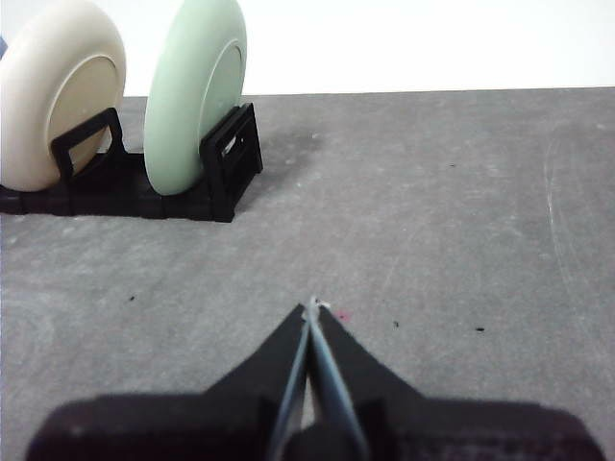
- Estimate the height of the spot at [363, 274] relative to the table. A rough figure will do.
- About 0 cm
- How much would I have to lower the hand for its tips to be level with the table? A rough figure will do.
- About 12 cm
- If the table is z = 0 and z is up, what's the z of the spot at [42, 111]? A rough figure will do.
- About 11 cm
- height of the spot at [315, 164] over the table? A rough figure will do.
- About 0 cm
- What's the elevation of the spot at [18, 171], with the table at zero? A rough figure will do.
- About 6 cm
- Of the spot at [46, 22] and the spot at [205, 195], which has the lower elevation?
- The spot at [205, 195]
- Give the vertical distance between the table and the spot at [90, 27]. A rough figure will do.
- About 16 cm
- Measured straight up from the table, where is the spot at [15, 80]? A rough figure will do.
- About 14 cm
